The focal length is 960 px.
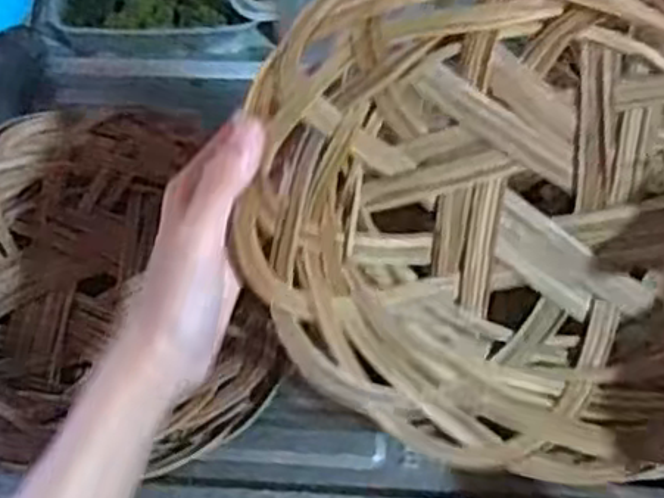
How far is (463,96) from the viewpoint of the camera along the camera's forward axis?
1.295 ft

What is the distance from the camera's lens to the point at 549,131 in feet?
1.311

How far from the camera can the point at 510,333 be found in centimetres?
45.1

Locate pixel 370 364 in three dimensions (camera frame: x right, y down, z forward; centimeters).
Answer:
(1.7, 5.4, 44.9)

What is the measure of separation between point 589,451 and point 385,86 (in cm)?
19.1

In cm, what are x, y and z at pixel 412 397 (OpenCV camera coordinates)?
(3.6, 6.9, 45.4)

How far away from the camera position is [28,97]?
0.732m

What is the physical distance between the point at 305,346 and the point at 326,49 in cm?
14.1

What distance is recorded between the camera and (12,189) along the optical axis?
0.587 m

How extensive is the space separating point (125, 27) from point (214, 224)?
0.439 metres

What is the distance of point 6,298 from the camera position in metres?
0.548

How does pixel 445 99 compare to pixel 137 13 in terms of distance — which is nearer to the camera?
pixel 445 99

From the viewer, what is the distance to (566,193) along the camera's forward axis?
414 millimetres

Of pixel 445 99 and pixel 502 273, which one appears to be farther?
pixel 502 273

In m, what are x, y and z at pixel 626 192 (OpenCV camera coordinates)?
(0.118, -0.023, 0.410)

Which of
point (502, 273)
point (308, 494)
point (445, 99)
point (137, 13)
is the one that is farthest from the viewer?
point (137, 13)

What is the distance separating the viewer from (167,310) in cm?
37.2

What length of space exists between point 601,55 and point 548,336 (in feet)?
0.430

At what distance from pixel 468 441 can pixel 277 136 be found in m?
0.173

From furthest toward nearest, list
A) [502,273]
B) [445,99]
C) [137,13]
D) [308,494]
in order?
[137,13]
[308,494]
[502,273]
[445,99]

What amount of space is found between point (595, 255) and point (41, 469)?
0.246 metres

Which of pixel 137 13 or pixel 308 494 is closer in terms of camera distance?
pixel 308 494

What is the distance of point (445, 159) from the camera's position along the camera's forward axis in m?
0.414
